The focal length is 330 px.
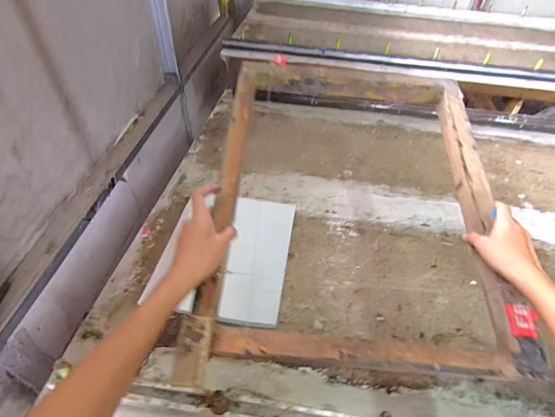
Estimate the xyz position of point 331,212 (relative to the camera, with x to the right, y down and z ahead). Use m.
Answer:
(0.116, 0.009, 0.700)

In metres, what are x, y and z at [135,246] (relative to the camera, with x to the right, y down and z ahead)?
(-0.264, 0.071, 0.613)

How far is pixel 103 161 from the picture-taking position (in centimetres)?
106.8

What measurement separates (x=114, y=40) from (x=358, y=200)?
3.199 ft

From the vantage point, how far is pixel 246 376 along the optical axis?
1.527ft

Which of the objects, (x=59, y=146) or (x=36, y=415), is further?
(x=59, y=146)

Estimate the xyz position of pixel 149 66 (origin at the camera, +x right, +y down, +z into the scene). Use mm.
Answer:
(-518, -574, 1327)

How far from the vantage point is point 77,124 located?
96.2 cm

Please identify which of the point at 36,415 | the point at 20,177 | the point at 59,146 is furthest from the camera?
the point at 59,146

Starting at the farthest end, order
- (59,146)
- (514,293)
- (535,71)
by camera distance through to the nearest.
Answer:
(535,71), (59,146), (514,293)

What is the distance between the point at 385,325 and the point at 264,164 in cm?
44.7

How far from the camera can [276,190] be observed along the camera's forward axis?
74.2 cm

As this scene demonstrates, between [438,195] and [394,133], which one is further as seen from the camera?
[394,133]

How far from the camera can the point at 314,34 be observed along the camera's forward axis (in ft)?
4.705

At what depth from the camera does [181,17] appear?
4.928ft

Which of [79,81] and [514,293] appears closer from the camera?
[514,293]

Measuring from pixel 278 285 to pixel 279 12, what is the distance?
156.5cm

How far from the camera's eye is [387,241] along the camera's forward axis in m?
0.647

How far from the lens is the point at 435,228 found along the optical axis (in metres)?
0.680

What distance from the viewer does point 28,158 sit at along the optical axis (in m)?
0.784

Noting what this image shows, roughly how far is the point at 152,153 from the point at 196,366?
3.529ft

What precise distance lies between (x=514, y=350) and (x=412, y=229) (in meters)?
0.327

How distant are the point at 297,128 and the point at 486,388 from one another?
0.703 m
